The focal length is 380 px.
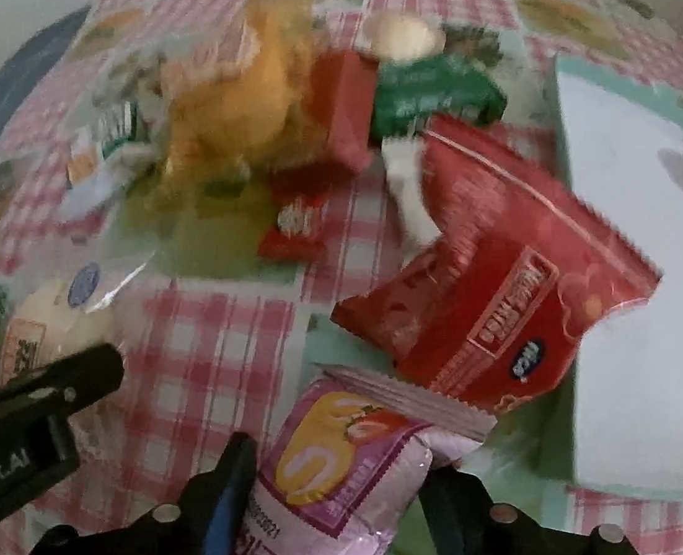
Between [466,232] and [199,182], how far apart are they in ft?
0.335

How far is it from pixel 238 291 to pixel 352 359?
0.056m

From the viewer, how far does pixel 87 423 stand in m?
0.125

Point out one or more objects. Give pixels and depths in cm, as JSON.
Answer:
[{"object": "pink roll packet", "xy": [323, 529], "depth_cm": 7.2}, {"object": "red packet", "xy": [497, 300], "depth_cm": 8.4}]

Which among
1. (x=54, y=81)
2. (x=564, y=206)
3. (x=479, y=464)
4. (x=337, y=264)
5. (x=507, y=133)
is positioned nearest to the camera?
(x=564, y=206)

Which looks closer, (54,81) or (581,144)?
(581,144)

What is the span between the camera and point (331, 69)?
0.489 feet

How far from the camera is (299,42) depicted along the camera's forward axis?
14.9 centimetres

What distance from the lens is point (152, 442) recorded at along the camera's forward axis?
0.434ft

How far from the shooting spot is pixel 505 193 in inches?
3.32

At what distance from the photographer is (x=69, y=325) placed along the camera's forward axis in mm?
111

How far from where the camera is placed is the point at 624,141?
0.586 feet

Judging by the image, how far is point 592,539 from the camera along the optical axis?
0.186 feet

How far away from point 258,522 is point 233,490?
0.011 m

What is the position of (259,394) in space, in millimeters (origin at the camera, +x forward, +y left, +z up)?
(139, 32, -44)

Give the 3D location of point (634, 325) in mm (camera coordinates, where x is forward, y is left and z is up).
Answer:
(134, -132, -15)

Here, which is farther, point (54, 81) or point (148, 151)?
point (54, 81)

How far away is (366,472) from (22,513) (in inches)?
7.32
